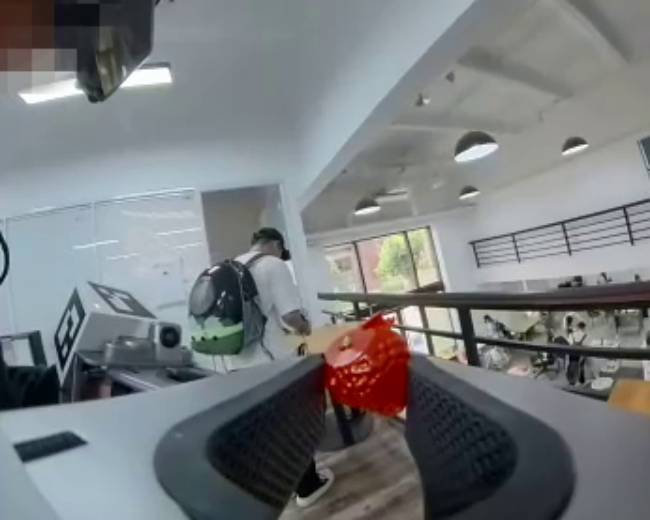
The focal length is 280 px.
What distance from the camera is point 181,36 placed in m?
1.895

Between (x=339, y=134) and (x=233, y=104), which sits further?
(x=233, y=104)

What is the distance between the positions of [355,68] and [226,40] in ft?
4.665

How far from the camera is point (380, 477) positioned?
4.573ft

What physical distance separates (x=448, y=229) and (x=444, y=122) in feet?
10.860

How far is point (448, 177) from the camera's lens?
565.7cm

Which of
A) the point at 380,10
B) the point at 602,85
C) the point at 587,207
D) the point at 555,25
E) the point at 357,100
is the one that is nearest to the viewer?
the point at 380,10

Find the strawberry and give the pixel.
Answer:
(369,367)

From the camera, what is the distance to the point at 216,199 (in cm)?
278.3

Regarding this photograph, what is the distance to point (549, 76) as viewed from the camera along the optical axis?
2827 millimetres

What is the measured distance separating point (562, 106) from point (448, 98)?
2.603 metres

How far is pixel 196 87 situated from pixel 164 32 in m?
0.689

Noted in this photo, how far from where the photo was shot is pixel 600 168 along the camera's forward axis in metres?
3.424

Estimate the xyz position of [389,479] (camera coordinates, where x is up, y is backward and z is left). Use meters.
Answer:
(-1.218, -1.352, -0.314)

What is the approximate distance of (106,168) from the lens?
7.612 feet

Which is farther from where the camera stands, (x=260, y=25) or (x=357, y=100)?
(x=260, y=25)

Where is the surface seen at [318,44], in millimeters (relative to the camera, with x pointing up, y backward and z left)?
(1720, -1900, 102)

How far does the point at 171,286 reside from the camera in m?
2.476
